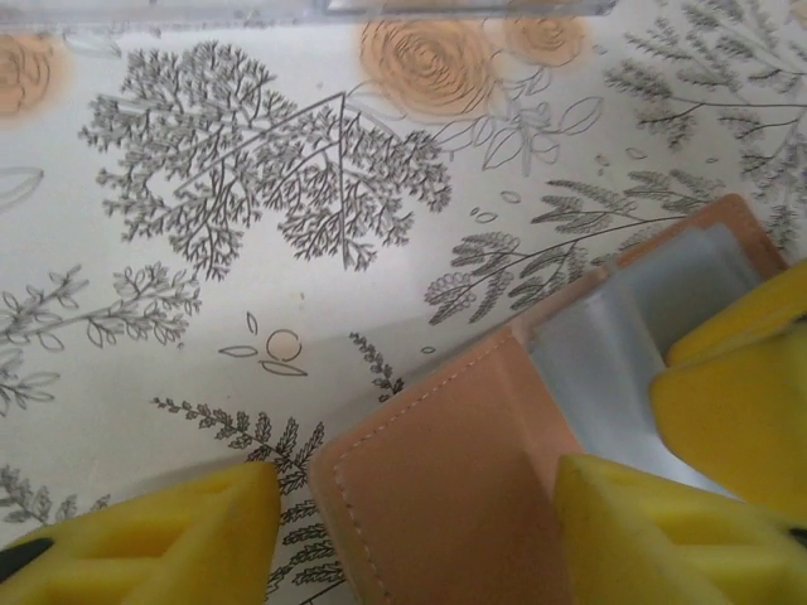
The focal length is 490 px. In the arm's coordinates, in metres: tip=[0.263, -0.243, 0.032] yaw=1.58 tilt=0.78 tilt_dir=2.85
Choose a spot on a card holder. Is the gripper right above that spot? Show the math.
Card holder: pixel (433, 492)
Spot straight below the gripper: (415, 482)
Error right in the picture ≈ 0.004 m
Error up in the picture ≈ -0.002 m
Picture right, in the arm's axes = (cos(yaw), sin(yaw)) = (cos(1.58), sin(1.58)) = (-0.009, 1.000)
Picture up, in the arm's axes = (-sin(yaw), cos(yaw)) = (-1.000, -0.009)
Move = error right * picture right + error up * picture up = 0.004 * (-0.009, 1.000) + (-0.002) * (-1.000, -0.009) = (0.002, 0.004) m
New position = tip + move = (0.263, -0.243) + (0.002, 0.004) = (0.265, -0.239) m
Length of the move = sqrt(0.002^2 + 0.004^2) = 0.004 m
Lined up (within 0.02 m)? 0.004 < 0.02, so yes
